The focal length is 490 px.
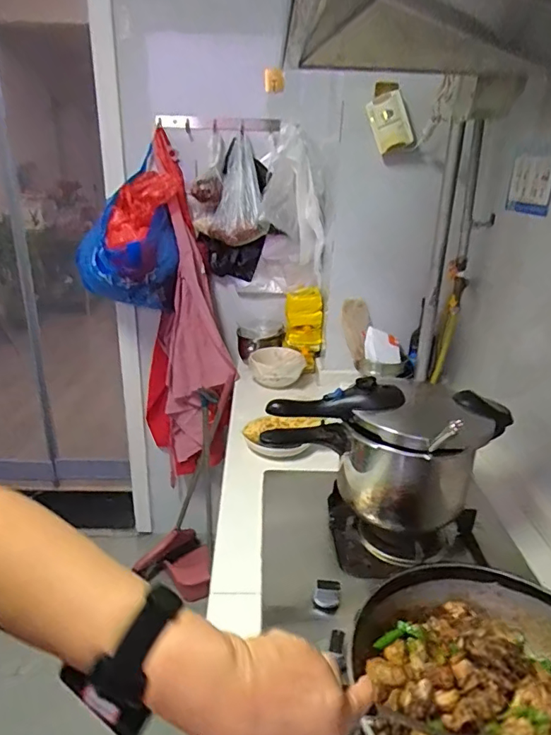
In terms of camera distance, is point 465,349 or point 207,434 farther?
point 207,434

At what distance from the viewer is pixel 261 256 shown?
1.58 meters

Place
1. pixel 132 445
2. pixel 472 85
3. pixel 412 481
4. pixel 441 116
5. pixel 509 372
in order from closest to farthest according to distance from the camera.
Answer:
pixel 412 481
pixel 472 85
pixel 441 116
pixel 509 372
pixel 132 445

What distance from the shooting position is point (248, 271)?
5.302ft

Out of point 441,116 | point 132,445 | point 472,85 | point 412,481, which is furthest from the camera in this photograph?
point 132,445

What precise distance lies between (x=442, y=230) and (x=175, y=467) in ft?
4.00

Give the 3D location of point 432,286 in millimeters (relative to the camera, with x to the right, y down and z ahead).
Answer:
(416, -214, 1305)

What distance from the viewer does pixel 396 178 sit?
1290 mm

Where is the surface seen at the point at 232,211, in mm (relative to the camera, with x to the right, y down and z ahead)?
(-130, -467, 1479)

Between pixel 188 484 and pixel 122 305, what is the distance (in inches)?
27.73

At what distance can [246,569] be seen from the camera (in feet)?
3.38

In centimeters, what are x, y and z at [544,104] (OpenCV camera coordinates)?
(55.4, -54.3, 101.8)

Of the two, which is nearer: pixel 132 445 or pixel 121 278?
pixel 121 278

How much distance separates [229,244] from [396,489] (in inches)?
39.34

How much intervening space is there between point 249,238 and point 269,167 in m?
0.21

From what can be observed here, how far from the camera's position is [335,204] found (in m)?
1.42

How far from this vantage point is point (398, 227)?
136.6 centimetres

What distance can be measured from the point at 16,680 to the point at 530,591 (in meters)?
1.60

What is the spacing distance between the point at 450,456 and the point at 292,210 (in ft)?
3.06

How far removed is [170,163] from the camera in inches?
57.87

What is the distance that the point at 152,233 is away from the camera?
53.45 inches

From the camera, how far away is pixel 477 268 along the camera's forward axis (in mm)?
1258
